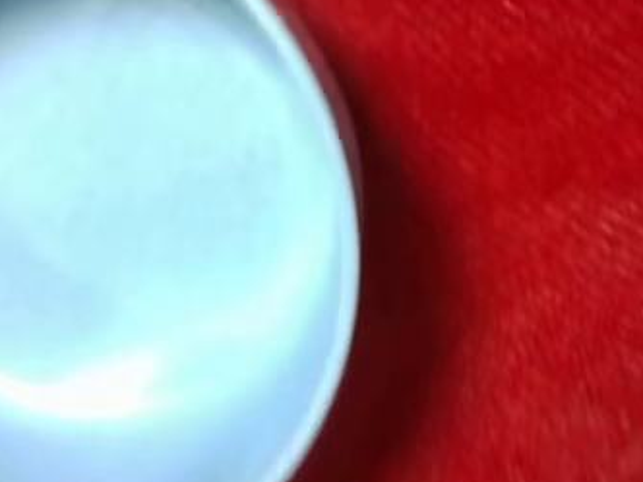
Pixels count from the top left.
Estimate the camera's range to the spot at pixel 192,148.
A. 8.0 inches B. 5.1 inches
A
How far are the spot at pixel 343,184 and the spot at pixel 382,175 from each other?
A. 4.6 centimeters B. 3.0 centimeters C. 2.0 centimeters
A
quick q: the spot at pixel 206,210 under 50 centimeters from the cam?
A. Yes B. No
A
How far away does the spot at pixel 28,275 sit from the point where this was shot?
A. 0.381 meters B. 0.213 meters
B
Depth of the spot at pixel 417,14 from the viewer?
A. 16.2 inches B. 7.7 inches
B
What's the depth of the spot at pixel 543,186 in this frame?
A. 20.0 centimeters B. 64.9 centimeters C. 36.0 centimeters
A
